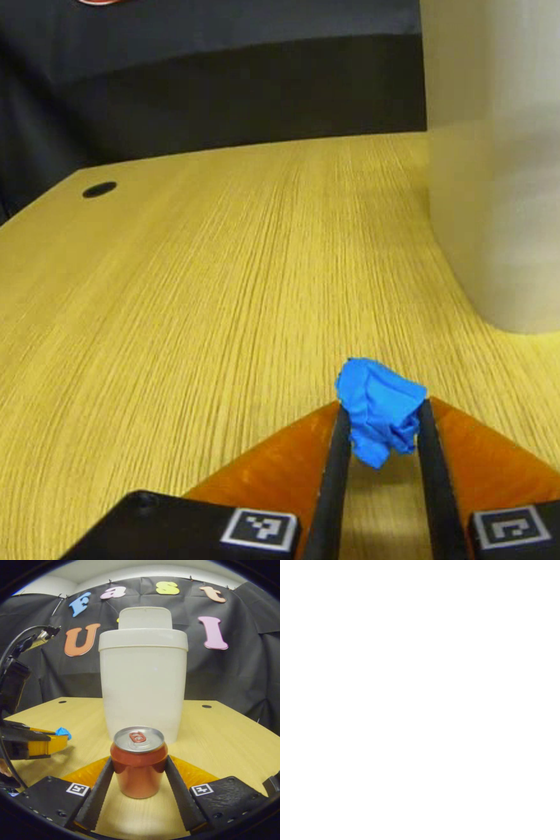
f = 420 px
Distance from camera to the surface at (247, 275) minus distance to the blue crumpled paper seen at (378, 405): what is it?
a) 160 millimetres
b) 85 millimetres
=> a
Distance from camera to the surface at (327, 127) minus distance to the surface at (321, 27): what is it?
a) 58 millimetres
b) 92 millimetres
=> b
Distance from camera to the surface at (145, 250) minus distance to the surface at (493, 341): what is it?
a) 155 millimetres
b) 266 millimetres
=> a
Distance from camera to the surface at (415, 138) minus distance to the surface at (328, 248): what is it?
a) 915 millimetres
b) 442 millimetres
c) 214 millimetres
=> c
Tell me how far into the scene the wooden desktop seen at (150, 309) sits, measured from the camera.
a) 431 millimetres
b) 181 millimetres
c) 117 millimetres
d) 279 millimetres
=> d
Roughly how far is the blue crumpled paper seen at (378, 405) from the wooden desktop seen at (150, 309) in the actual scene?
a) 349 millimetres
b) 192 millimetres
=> b
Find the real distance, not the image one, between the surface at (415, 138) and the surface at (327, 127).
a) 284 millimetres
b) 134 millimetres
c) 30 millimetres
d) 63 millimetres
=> b
